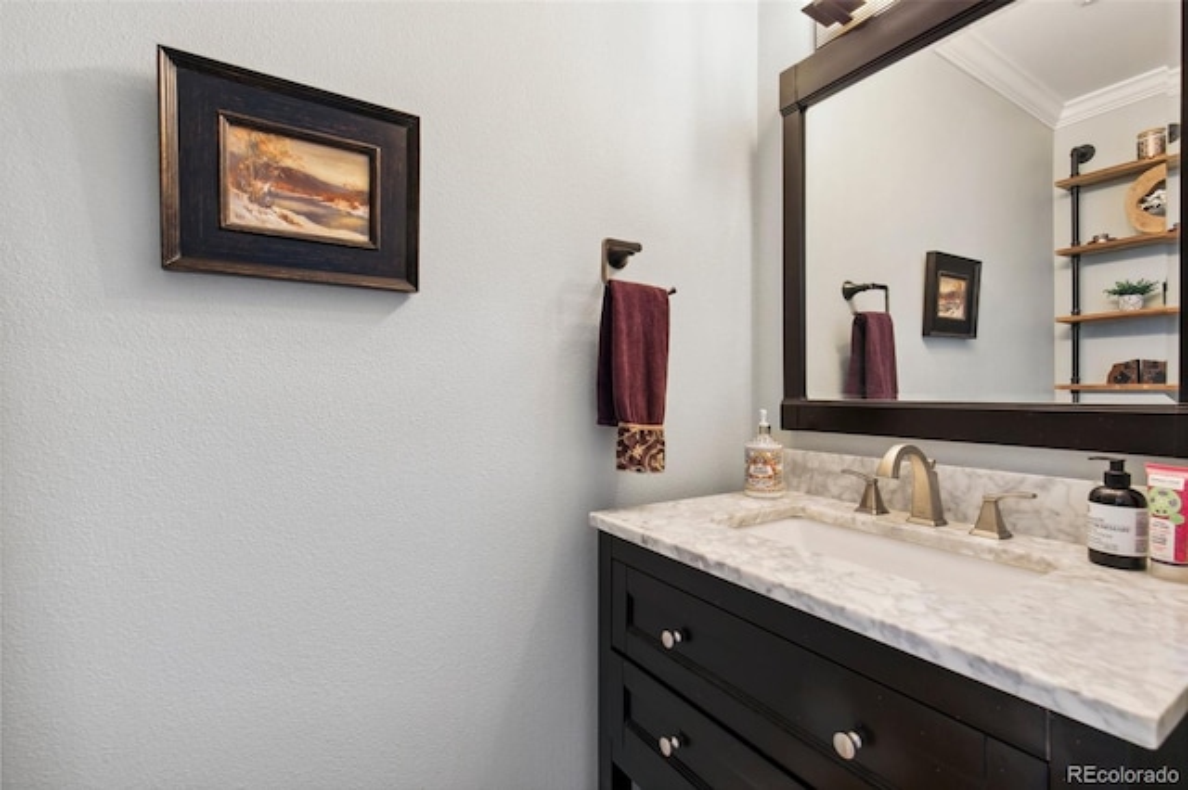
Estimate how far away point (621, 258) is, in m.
1.299
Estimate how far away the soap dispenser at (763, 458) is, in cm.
140.2
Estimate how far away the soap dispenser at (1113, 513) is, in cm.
85.4
